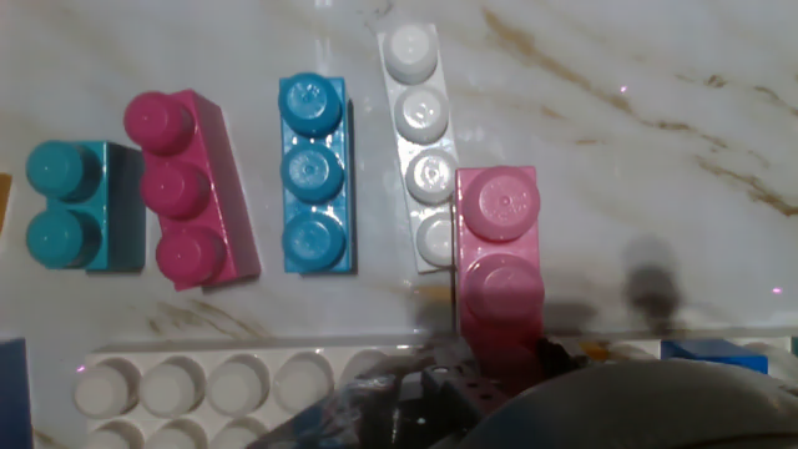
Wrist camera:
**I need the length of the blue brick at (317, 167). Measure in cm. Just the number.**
8.8

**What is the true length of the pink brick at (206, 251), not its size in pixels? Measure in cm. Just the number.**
9.0

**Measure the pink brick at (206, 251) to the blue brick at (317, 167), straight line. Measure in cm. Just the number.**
6.2

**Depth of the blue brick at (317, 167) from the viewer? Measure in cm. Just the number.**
25.2

